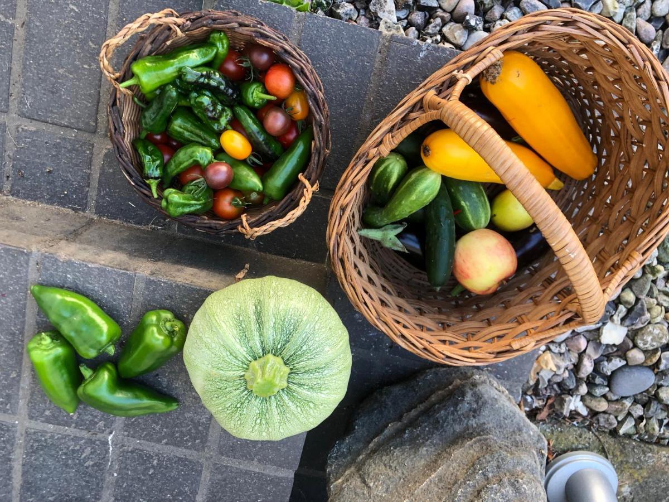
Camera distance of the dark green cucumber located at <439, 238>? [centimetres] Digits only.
75

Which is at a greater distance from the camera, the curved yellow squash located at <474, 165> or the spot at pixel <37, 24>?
spot at pixel <37, 24>

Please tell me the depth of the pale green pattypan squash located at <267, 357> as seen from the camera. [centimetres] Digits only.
68

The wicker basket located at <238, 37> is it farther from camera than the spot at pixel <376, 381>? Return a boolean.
False

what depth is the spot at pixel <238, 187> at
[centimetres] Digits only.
78

